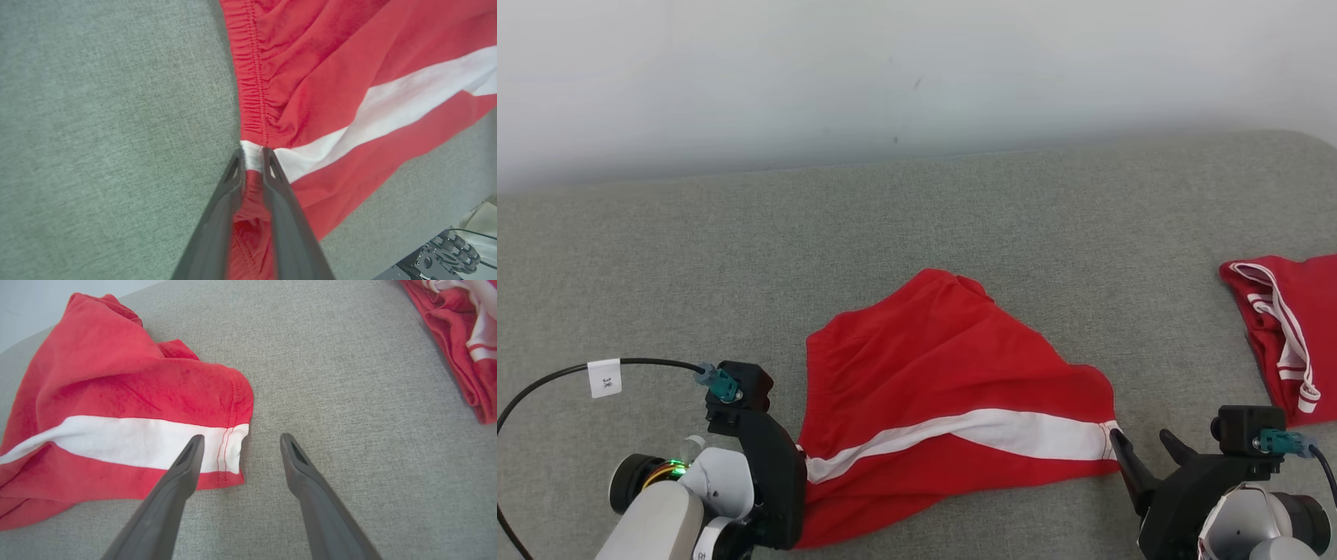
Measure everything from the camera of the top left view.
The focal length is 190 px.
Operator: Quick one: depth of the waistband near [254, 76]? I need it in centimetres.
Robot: 12.1 cm.
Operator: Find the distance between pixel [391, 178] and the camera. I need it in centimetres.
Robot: 15.8 cm.
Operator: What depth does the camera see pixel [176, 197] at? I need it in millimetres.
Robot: 115 mm.
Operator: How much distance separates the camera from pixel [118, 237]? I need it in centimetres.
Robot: 10.7 cm.
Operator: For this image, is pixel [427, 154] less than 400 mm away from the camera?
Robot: Yes.
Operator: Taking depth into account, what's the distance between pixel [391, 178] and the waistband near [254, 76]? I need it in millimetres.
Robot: 143 mm.
